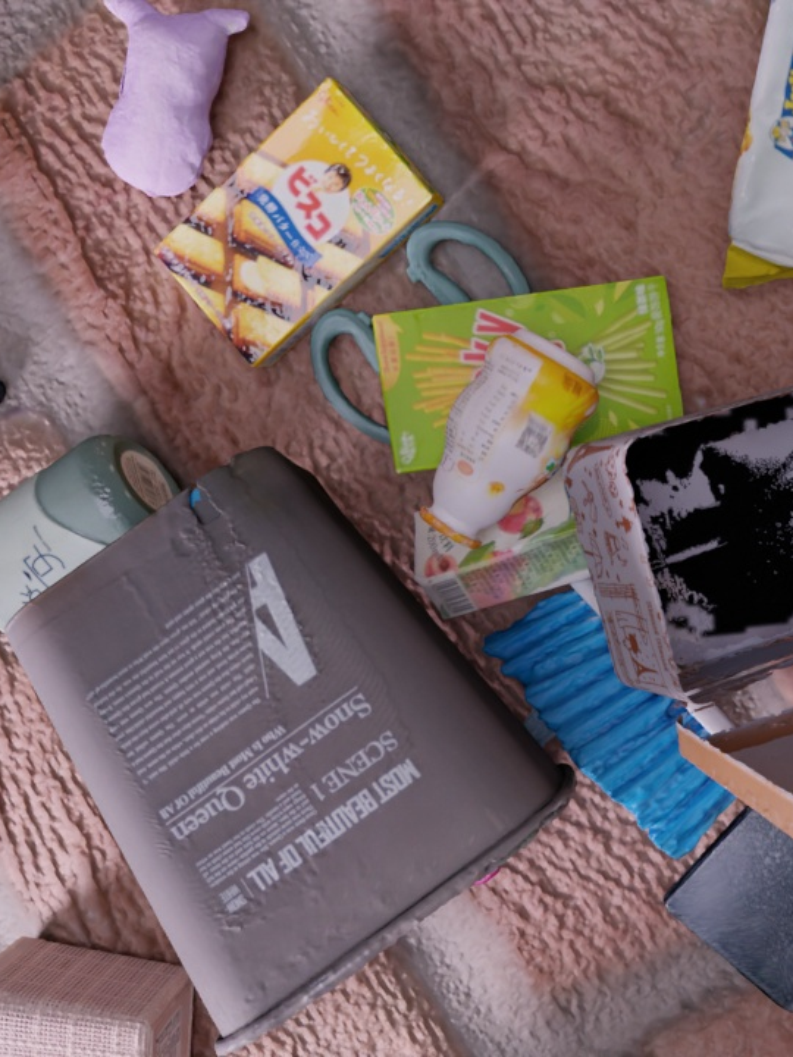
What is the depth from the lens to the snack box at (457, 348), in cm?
71.7
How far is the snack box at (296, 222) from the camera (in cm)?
74.2
